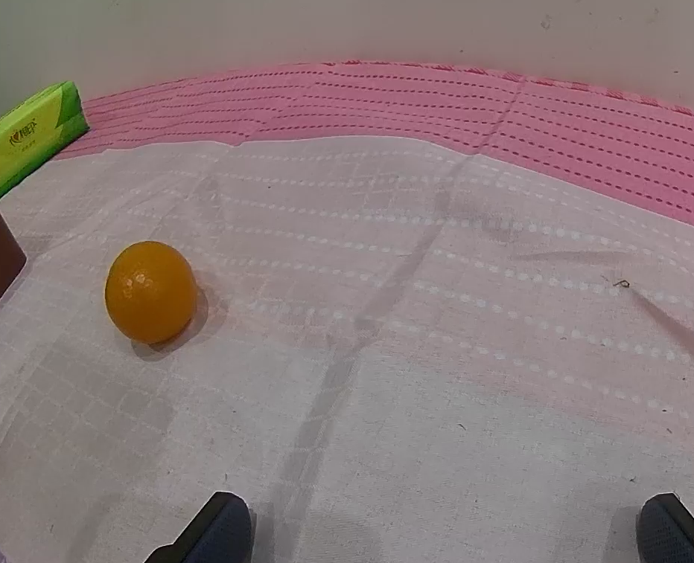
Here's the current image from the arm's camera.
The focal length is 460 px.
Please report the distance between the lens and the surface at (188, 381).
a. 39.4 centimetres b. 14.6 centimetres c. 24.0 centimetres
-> b
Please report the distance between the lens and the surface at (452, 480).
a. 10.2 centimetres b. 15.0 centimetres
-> a
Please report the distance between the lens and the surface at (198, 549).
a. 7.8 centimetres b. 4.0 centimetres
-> a
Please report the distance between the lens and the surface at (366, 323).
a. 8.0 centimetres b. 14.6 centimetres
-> b
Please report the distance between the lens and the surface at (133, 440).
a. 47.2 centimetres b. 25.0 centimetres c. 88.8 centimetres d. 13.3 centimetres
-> d
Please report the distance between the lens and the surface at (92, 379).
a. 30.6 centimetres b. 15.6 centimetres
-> b
